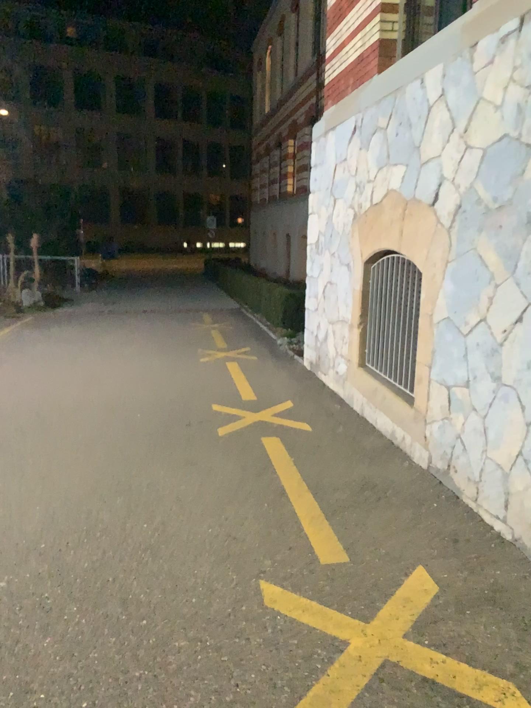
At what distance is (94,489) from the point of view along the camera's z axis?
382 centimetres

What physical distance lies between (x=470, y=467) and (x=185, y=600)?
5.93 feet

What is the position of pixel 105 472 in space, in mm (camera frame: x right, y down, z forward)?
(-1107, 880, 4102)

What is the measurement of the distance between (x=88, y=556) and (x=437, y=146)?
124 inches

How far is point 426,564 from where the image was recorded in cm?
289

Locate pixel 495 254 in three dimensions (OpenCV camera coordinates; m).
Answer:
(1.23, -0.49, 3.15)

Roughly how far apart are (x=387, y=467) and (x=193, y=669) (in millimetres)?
2307

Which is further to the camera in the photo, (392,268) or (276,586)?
(392,268)

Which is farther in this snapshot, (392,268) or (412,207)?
(392,268)

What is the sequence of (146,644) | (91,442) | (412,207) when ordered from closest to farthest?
(146,644), (412,207), (91,442)

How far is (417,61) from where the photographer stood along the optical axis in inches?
156

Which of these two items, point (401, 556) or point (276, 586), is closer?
point (276, 586)

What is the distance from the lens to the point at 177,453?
450cm

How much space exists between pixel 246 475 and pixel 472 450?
1511 mm

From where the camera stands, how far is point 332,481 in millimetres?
3947

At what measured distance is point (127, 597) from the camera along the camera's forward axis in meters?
2.63

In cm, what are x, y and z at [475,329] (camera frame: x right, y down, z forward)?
(120, -10, 334)

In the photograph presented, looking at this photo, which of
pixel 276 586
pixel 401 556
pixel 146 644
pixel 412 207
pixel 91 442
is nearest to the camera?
pixel 146 644

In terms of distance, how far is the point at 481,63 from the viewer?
122 inches

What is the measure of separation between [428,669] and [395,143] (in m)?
3.59

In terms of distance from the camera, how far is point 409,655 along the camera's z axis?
194cm

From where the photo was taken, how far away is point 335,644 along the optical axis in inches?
88.8

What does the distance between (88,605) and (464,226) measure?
2795 millimetres
